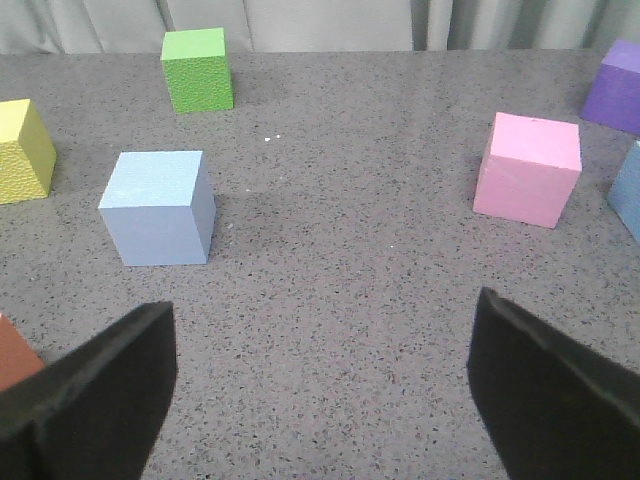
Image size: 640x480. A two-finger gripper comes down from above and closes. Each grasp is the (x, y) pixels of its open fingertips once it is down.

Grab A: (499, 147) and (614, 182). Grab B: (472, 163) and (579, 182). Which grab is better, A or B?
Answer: B

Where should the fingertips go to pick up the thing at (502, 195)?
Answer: [[470, 160], [581, 181]]

